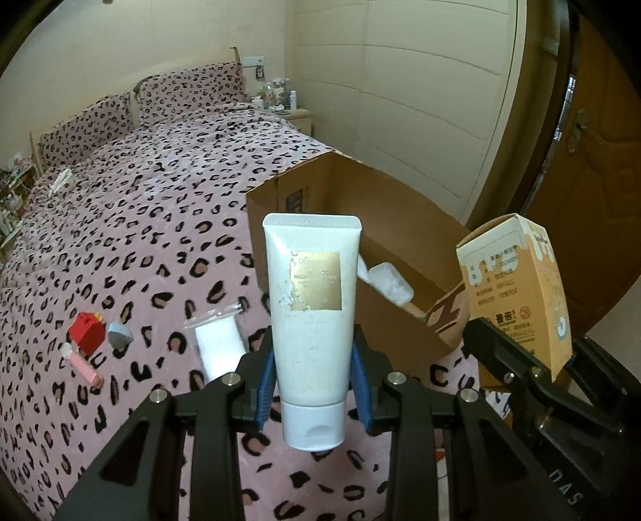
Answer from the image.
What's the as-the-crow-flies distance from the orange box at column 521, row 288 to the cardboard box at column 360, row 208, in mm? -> Around 262 millimeters
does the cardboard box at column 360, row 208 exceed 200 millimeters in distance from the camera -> Yes
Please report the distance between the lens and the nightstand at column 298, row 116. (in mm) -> Around 1500 millimeters
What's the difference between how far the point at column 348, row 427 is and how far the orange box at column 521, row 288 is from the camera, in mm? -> Around 169 millimeters
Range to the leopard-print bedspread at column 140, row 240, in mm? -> Around 418 millimeters
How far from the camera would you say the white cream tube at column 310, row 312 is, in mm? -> Around 94 millimeters
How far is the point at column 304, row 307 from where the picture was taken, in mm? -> Around 95 millimeters
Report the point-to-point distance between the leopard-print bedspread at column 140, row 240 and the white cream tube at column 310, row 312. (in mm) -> Around 490 millimeters
